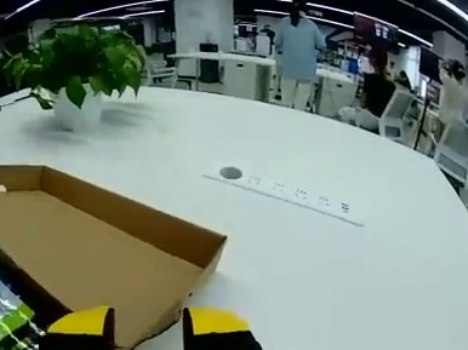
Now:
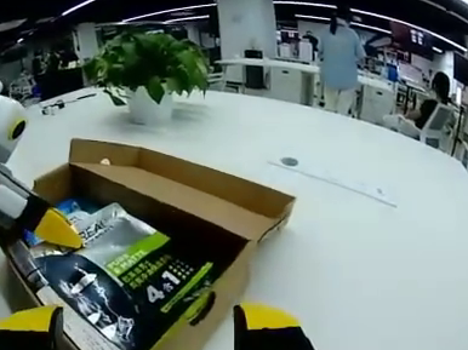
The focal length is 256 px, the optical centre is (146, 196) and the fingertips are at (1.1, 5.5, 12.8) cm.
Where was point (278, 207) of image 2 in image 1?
[204, 251]
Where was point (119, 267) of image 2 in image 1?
out of view
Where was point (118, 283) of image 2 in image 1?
out of view
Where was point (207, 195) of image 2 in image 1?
[121, 233]
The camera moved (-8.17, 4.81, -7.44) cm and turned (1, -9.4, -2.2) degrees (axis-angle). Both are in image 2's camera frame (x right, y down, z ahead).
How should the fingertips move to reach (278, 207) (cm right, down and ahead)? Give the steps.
In image 1: (204, 251)
Lens distortion: large, but it has little effect on this depth
Corrected for the turn = (204, 251) rotated by (-1, 9.4, 2.2) degrees = (248, 262)
Parallax in y = 262 − 207 = 55 px
Pixels from centre = 262 − 196 = 66 px
Depth = (focal length × move down − pixels from centre × move ahead) / parallax = (256 × 4.81 − 66 × (-7.44)) / 55 = (1231.36 − (-491.04)) / 55 = 1722.4 / 55 = 31.3 cm
Right of the camera ≈ 17.7 cm
Down from the camera ≈ 1.5 cm
From the fingertips = (right, down, depth) − fingertips = (17.7, 1.5, 31.3) − (1.1, 5.5, 12.8) = (16.6, -4.0, 18.5) cm
Between the fingers? no
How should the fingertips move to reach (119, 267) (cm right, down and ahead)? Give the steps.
In image 1: out of view, so can't triangulate
Depth by eye ≈ 22.1 cm
Right of the camera ≈ -2.5 cm
Down from the camera ≈ 6.3 cm
From the fingertips = (right, down, depth) − fingertips = (-2.5, 6.3, 22.1) − (1.1, 5.5, 12.8) = (-3.6, 0.8, 9.3) cm
Between the fingers? no
